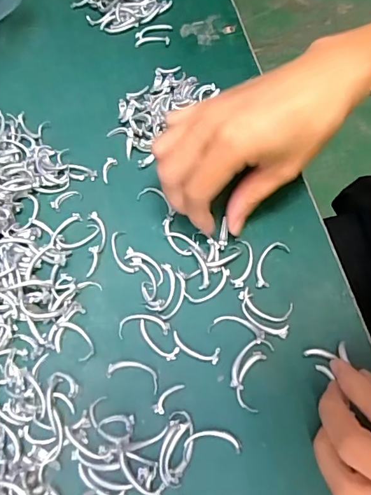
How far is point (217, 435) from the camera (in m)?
0.241
